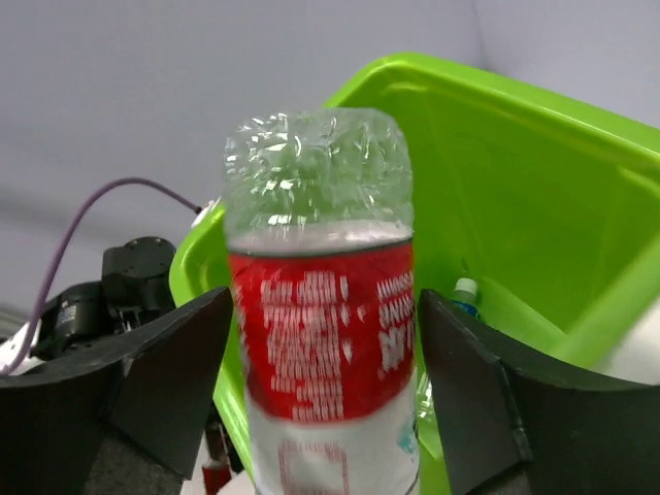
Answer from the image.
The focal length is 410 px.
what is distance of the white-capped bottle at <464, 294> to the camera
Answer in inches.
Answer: 22.4 in
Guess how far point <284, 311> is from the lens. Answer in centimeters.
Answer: 12.3 cm
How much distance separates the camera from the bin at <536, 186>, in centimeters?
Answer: 33.1 cm
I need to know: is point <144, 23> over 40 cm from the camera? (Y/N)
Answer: Y
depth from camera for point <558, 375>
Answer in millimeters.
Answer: 69 mm
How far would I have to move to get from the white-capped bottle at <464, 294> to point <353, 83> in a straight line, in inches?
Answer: 13.2 in
